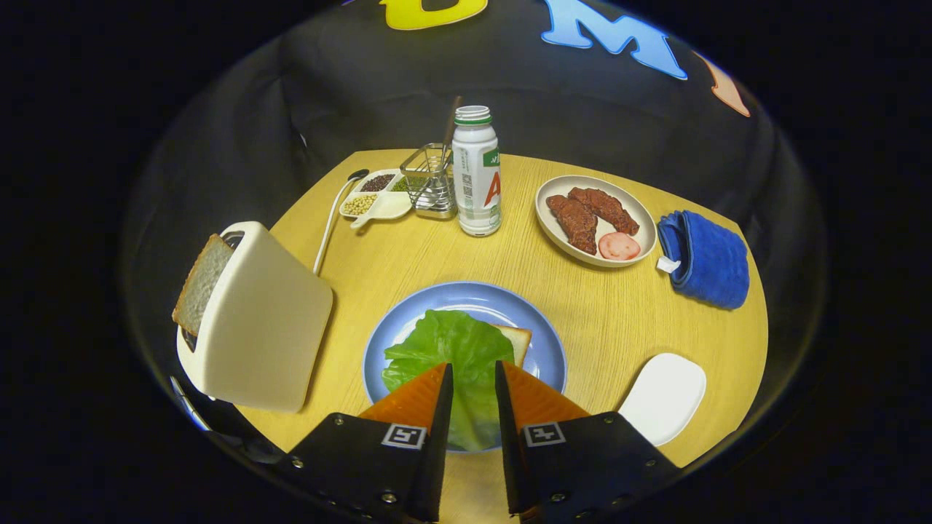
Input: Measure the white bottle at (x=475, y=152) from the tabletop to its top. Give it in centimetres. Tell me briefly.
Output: Its top is 20.0 cm up.
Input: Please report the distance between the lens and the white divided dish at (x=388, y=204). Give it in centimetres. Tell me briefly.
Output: The camera is 39.5 cm from the white divided dish at (x=388, y=204).
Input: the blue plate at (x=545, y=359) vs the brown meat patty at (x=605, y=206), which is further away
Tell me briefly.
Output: The brown meat patty is further away.
